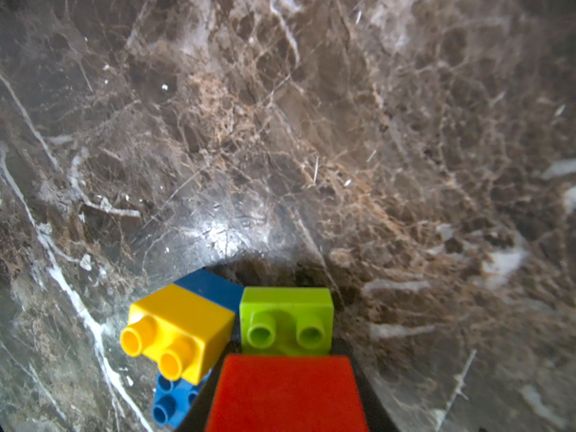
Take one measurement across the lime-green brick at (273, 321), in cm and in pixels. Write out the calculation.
Physical size ~ 3.1 cm
Edges: (240, 321), (333, 322)
Size in the image = sqrt((333 - 240)**2 + (322 - 321)**2) = 93 px
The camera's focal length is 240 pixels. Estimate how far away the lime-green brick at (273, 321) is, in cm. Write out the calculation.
Distance = focal length * physical size / size in the image = 240 * 3.1 / 93 = 8.0 cm
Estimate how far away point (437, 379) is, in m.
0.092
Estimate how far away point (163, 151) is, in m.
0.121
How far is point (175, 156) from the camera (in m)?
0.119
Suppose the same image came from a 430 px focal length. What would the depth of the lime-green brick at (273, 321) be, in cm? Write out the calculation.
Distance = focal length * physical size / size in the image = 430 * 3.1 / 93 = 14.3 cm
